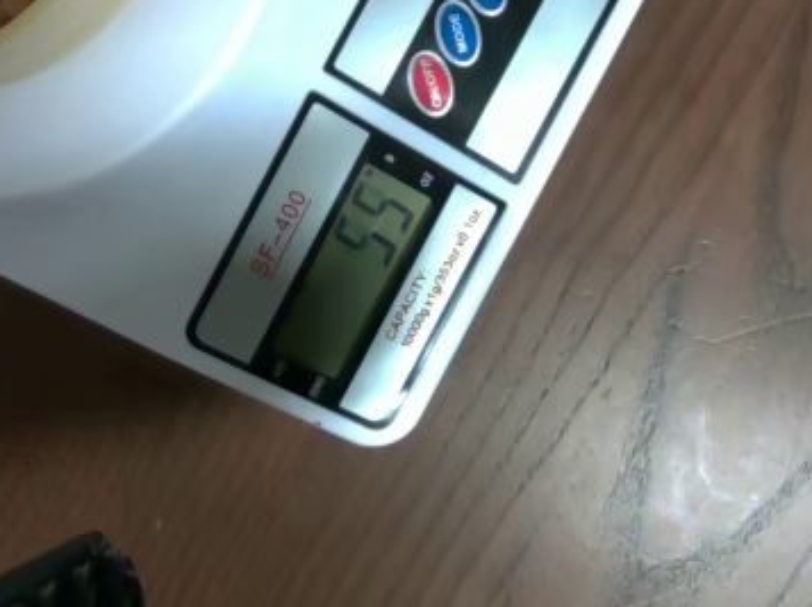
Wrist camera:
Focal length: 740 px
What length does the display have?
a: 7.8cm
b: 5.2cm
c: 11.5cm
b
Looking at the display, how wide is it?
2.0cm
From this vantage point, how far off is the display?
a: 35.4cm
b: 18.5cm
b
